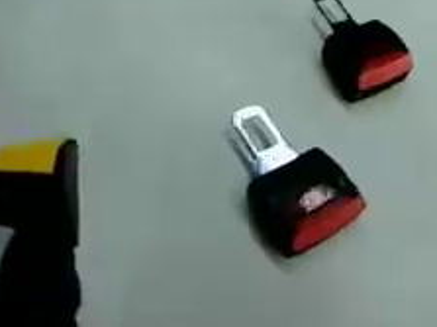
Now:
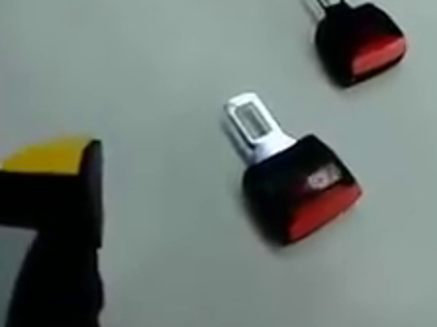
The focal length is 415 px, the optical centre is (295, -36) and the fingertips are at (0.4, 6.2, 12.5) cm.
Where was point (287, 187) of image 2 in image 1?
[291, 199]
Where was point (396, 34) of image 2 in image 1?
[402, 50]
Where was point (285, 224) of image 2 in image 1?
[288, 235]
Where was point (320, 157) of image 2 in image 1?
[325, 170]
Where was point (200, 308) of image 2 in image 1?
[202, 315]
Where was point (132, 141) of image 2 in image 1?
[134, 150]
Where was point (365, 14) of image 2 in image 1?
[371, 30]
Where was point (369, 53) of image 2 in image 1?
[375, 69]
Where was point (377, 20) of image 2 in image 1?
[383, 36]
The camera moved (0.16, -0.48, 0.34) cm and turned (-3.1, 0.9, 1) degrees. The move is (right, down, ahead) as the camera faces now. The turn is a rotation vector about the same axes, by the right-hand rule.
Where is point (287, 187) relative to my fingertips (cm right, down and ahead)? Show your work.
Match in image 1: (291, 199)
Lens distortion: too large to triangulate
Depth ≈ 18.5 cm
Right of the camera ≈ -0.4 cm
Down from the camera ≈ 11.1 cm
Offset = (right, down, depth) - fingertips = (-0.4, 11.1, 18.5) - (0.4, 6.2, 12.5) = (-0.8, 4.9, 6.0) cm
Would closing now pinch that exact spot? no
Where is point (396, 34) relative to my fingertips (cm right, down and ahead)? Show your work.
Match in image 1: (402, 50)
Lens distortion: small
With the camera's turn undone = (402, 50) rotated by (3.1, -0.9, -1) degrees = (395, 25)
Shift in y = 25 - 34 = -9 px, too small to triangulate
Depth ≈ 26.7 cm
Right of the camera ≈ 6.7 cm
Down from the camera ≈ 4.6 cm
Offset = (right, down, depth) - fingertips = (6.7, 4.6, 26.7) - (0.4, 6.2, 12.5) = (6.3, -1.6, 14.2) cm
Would closing now pinch that exact spot? no
